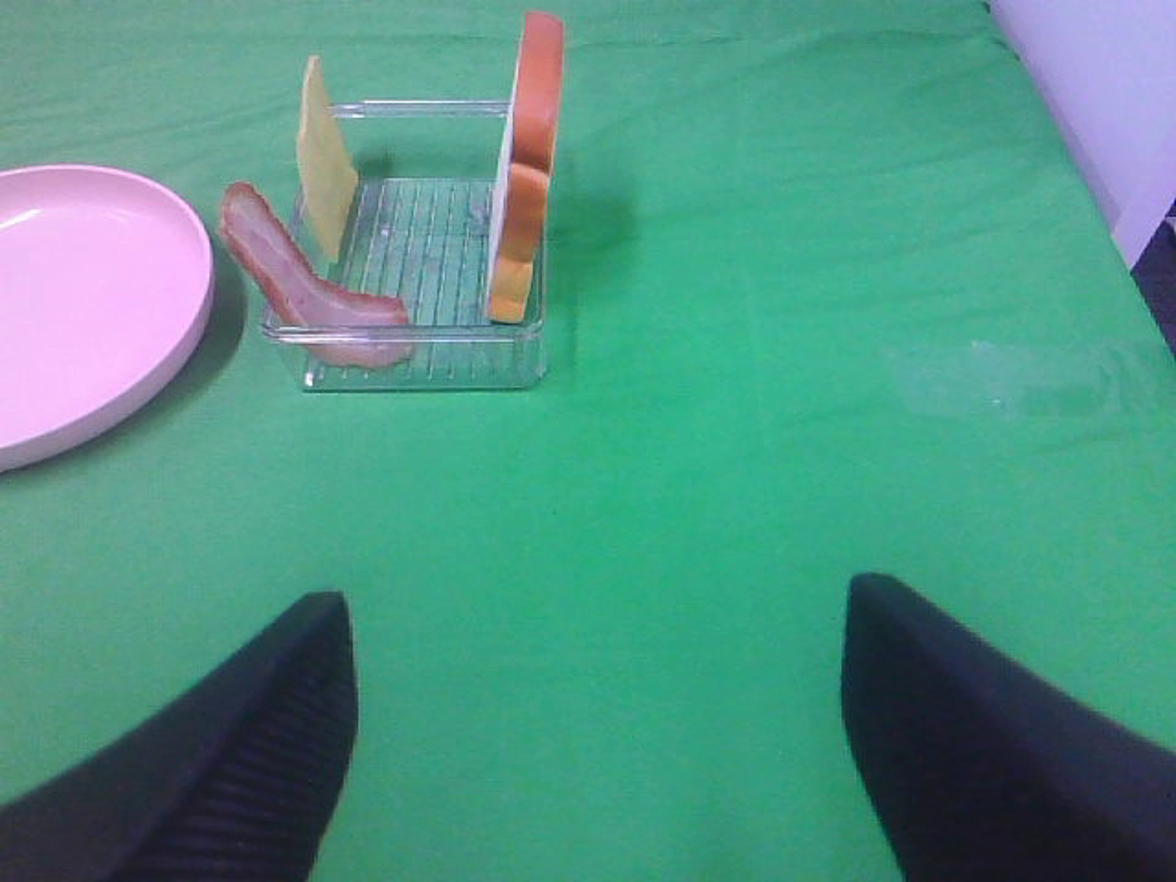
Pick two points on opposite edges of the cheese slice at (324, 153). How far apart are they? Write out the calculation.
Actual size: about 10.4 cm
Edge pixels: (310, 58), (339, 250)
Size in pixels = sqrt((339 - 310)^2 + (250 - 58)^2) = 194 px
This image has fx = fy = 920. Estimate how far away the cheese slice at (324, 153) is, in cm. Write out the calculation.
Distance from the camera = focal length * actual size / size in pixels = 920 * 10.4 / 194 = 49.3 cm
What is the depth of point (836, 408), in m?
0.458
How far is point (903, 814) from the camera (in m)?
0.103
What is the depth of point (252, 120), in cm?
61.2
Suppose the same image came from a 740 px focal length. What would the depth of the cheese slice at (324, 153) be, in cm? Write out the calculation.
Distance from the camera = focal length * actual size / size in pixels = 740 * 10.4 / 194 = 39.7 cm
